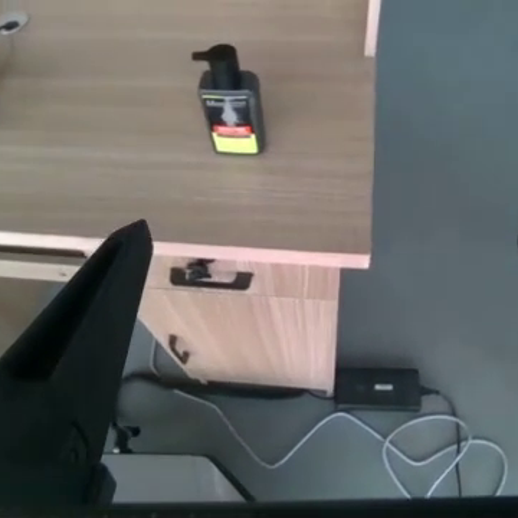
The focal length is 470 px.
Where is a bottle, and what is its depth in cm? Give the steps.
Location: (229, 85)
Edges: (202, 106), (260, 95)
Span in pixels = √((260 - 202)² + (106 - 95)²) = 59 px
Real span ≈ 6.5 cm
Distance = focal length · real span / span in pixels = 470 · 6.5 / 59 = 51.8 cm
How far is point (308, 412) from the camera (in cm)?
112.4
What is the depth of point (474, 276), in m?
1.294
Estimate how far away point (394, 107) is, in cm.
163.1
